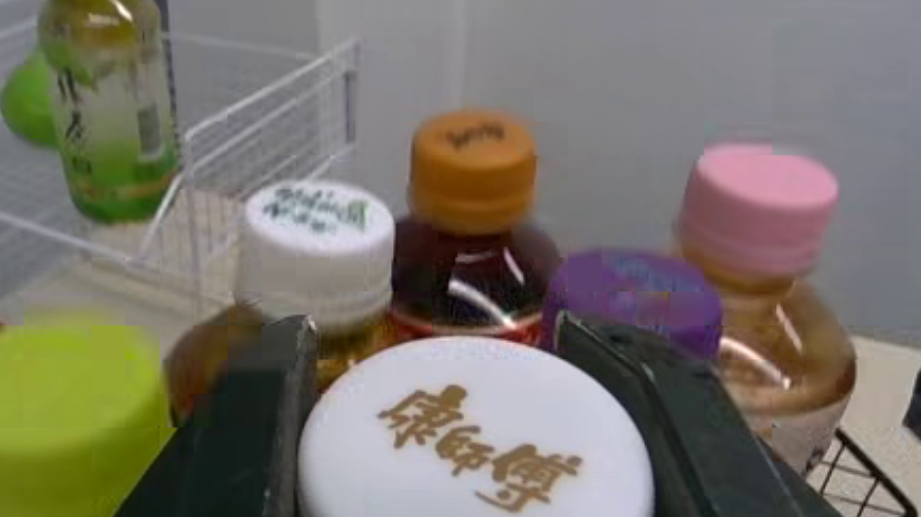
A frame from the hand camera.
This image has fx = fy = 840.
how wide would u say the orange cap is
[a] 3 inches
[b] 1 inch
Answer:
[b]
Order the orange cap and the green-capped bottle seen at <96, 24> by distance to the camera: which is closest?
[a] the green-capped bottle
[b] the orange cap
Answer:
[b]
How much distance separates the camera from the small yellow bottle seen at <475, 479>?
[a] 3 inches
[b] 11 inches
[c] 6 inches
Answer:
[a]
